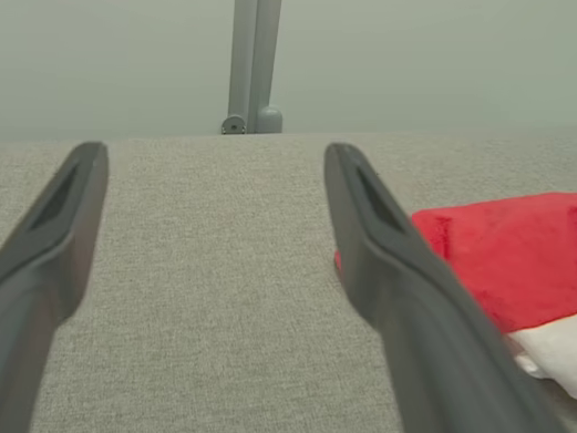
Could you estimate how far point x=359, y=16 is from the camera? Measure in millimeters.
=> 779
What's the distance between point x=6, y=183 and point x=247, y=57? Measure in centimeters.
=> 46.0
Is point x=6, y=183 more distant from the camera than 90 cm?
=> no
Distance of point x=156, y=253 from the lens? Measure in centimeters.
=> 33.2
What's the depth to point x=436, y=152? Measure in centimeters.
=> 50.0
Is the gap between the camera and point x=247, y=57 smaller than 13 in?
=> no
